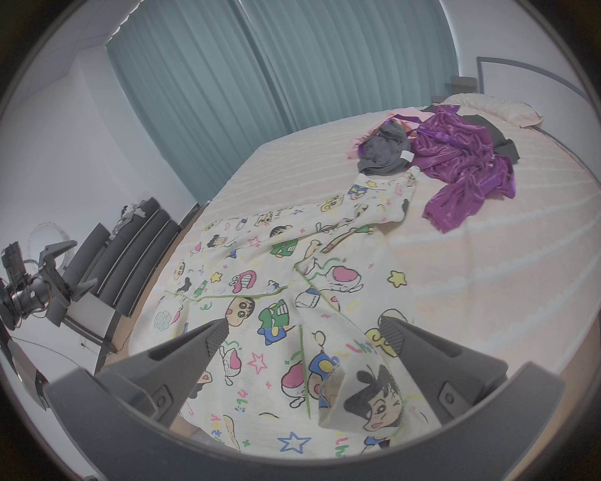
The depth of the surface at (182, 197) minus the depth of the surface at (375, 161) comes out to 59.2 in.
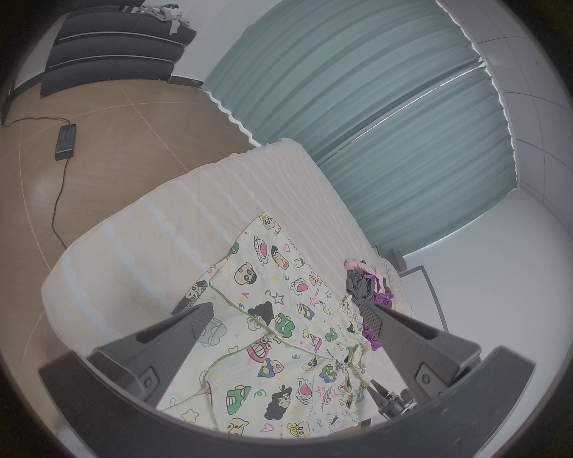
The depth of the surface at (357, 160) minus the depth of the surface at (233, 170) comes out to 39.7 in.
